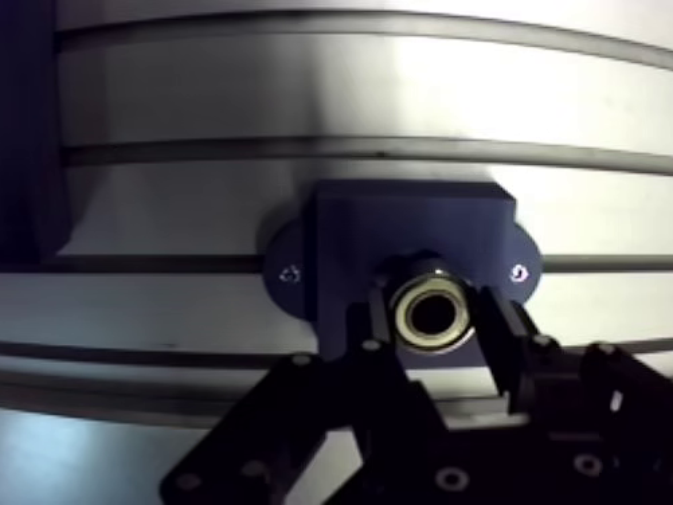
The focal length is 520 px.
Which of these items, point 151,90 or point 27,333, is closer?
point 151,90

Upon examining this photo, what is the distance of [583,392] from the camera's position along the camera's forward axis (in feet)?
0.342

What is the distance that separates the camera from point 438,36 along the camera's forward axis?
0.183 metres

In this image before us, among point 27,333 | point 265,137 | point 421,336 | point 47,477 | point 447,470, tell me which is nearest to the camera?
point 447,470

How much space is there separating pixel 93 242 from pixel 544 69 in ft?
0.673

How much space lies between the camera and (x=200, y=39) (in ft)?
0.593

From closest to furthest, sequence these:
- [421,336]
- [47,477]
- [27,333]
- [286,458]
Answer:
[286,458] → [421,336] → [27,333] → [47,477]

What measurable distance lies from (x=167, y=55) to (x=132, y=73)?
0.016 meters

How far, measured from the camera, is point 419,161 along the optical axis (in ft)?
0.662

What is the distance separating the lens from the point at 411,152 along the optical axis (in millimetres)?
205

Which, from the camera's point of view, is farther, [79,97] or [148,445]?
[148,445]

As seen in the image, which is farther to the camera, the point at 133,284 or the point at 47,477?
the point at 47,477

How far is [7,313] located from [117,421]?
0.080 metres

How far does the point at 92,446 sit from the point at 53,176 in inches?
5.81

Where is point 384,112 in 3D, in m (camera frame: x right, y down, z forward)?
(0.019, -0.054, 0.193)

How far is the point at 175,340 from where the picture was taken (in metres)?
0.230

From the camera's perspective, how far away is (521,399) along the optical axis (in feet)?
0.401

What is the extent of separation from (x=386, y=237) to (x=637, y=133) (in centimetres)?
12.5

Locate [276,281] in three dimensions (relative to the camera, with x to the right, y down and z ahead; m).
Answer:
(-0.024, 0.012, 0.209)

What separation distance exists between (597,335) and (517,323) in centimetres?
11.9

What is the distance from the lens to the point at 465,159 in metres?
0.205

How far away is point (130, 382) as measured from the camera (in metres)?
0.241

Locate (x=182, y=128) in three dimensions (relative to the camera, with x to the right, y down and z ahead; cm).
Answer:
(-6.1, -4.9, 19.4)
